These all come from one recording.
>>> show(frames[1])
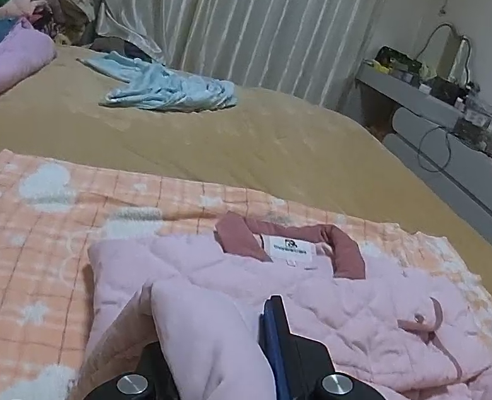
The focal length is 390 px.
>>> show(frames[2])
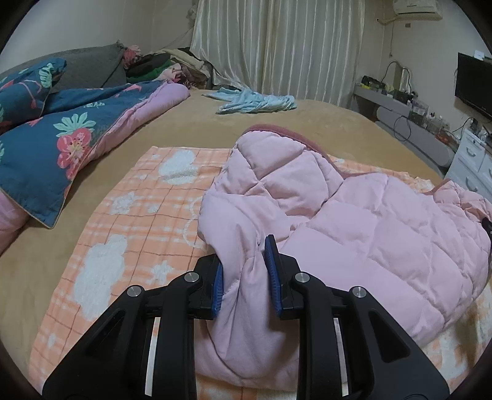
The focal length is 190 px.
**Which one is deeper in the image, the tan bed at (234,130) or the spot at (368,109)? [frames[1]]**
The spot at (368,109)

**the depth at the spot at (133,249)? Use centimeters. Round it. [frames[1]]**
41 centimeters

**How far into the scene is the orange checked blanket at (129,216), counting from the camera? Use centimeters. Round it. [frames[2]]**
29 centimeters

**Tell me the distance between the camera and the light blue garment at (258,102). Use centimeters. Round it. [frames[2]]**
86 centimeters

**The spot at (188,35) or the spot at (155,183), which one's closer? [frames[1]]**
The spot at (155,183)

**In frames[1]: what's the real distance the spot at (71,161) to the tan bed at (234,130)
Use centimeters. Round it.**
53 centimeters

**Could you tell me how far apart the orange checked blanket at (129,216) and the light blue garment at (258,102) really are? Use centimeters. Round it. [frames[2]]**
80 centimeters

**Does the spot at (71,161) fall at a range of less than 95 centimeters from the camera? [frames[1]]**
Yes

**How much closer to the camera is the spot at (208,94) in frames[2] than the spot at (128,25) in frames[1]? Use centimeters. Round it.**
126 centimeters

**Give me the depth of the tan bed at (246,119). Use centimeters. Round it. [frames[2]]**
74 centimeters

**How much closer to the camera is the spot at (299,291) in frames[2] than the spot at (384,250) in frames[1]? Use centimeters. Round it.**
64 centimeters

